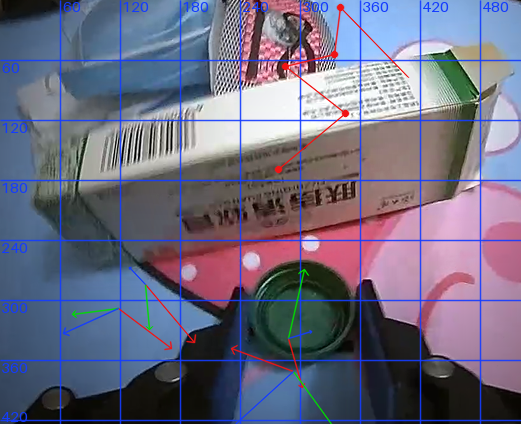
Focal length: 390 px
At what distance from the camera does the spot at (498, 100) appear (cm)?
about 16.0 centimetres
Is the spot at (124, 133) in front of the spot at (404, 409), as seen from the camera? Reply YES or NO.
NO
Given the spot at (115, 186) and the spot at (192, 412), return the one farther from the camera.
the spot at (115, 186)
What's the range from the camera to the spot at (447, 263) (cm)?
about 12.6 centimetres
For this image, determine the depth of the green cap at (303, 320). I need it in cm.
about 12.0 centimetres
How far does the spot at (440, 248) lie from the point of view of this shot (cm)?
about 12.9 centimetres
